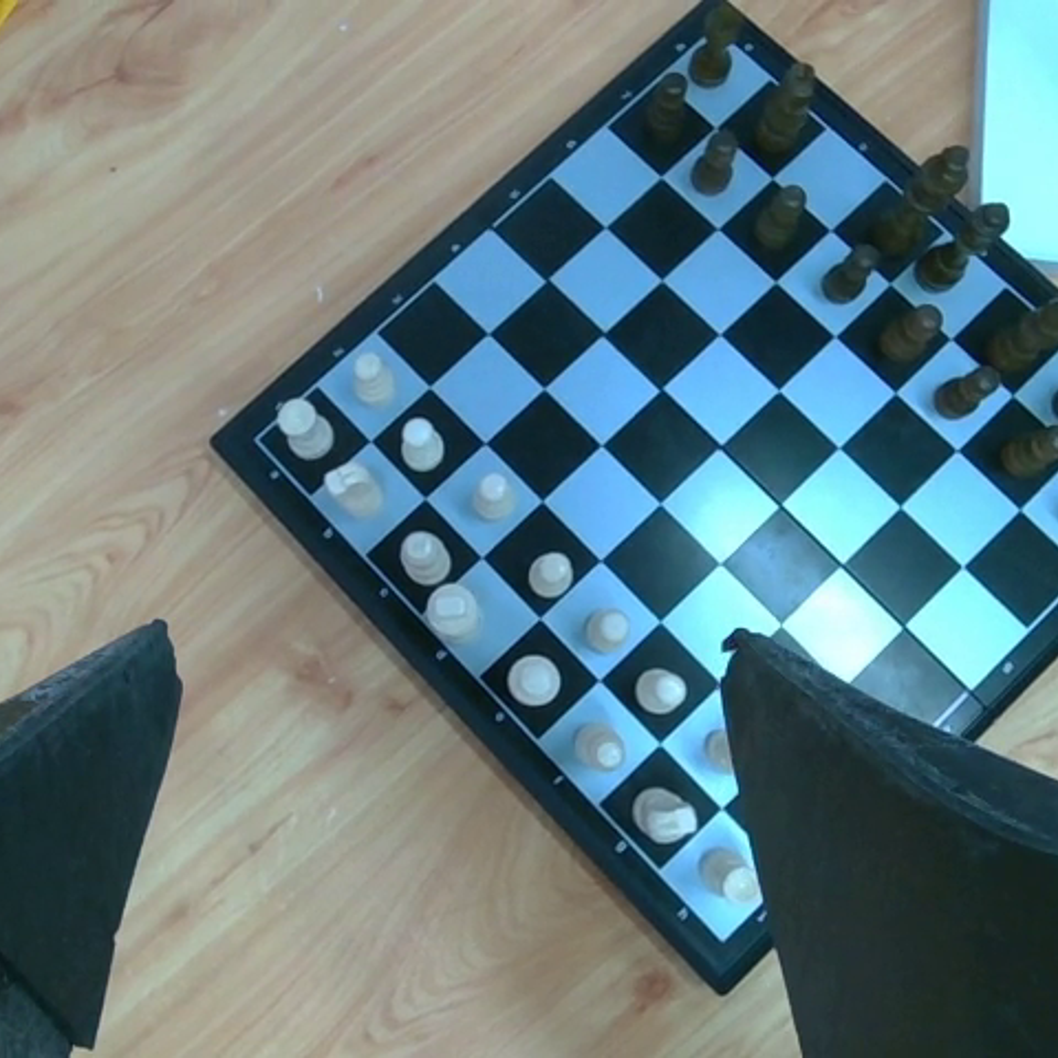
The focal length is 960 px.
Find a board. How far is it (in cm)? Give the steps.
Location: (631, 364)
Endpoints: (467, 210), (983, 726)
Size in pixels = sqrt((983 - 467)**2 + (726 - 210)**2) = 730 px
Physical size ~ 27.9 cm
Distance = focal length * physical size / size in pixels = 960 * 27.9 / 730 = 36.7 cm
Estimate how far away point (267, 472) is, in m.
0.37
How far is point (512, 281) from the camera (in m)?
0.38
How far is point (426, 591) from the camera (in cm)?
36.0
